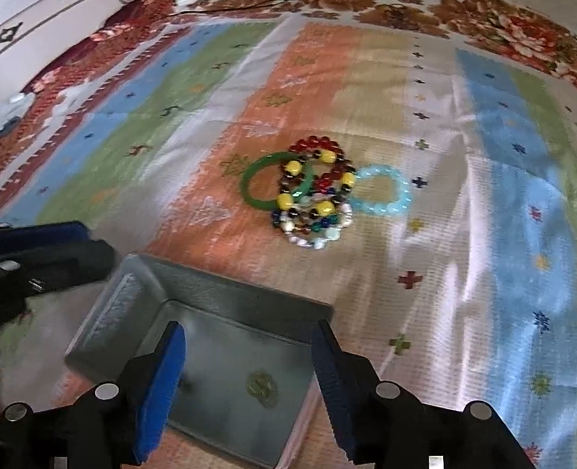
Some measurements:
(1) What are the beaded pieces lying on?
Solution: The beaded pieces are lying on a striped, patterned cloth.
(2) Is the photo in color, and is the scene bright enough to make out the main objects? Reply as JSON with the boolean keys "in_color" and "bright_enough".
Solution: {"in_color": true, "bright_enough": true}
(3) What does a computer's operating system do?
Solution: An operating system manages the computer's hardware and lets other programs run on it.
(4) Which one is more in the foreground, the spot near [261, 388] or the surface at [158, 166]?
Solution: the spot near [261, 388]
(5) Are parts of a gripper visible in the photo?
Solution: Yes, dark gripper parts are visible at the edge of the photo.
